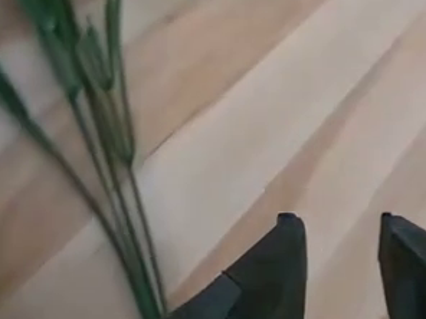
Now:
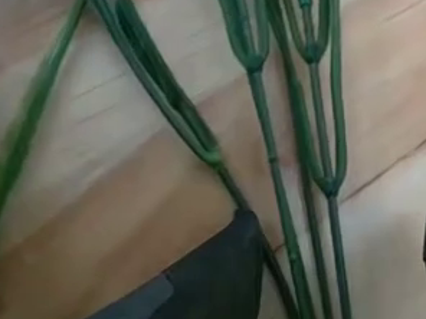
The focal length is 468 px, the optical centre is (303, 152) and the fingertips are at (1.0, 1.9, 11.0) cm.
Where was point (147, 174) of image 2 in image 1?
[17, 161]
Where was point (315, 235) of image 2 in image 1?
[121, 191]
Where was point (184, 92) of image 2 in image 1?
[28, 109]
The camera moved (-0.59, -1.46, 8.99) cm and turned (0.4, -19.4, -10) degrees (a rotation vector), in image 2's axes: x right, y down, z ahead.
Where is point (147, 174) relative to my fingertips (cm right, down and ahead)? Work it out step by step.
Same point in image 1: (17, 161)
Lens distortion: small
Corrected for the turn = (17, 161) rotated by (-0.4, 19.4, 10) degrees = (205, 132)
Disparity in x = 205 - 147 = 58 px
Pixels from centre = 205 - 303 = -98 px
Depth = (focal length * move right - pixels from centre * move ahead) / disparity = (468 * (-0.59) - (-98) * 8.99) / 58 = (-276.12 - (-881.02)) / 58 = 604.9 / 58 = 10.4 cm
Right of the camera = (x - centre x) * depth / focal length = (147 - 303) * 10.4 / 468 = -3.5 cm
Down from the camera = (y - centre y) * depth / focal length = (174 - 152) * 10.4 / 468 = 0.5 cm
Offset = (right, down, depth) - fingertips = (-3.5, 0.5, 10.4) - (1.0, 1.9, 11.0) = (-4.5, -1.4, -0.6) cm
If I closed now, would that point be between the fingertips? maybe
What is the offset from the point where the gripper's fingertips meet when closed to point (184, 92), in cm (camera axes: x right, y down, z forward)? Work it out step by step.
Same point in image 1: (28, 109)
Lens distortion: small, but there's too little parallax to triangulate reliably
Depth by eye ~ 10.9 cm
Right of the camera = (x - centre x) * depth / focal length = (184 - 303) * 10.9 / 468 = -2.8 cm
Down from the camera = (y - centre y) * depth / focal length = (92 - 152) * 10.9 / 468 = -1.4 cm
Offset = (right, down, depth) - fingertips = (-2.8, -1.4, 10.9) - (1.0, 1.9, 11.0) = (-3.8, -3.3, -0.1) cm
If I closed now, would that point be between the fingertips? no
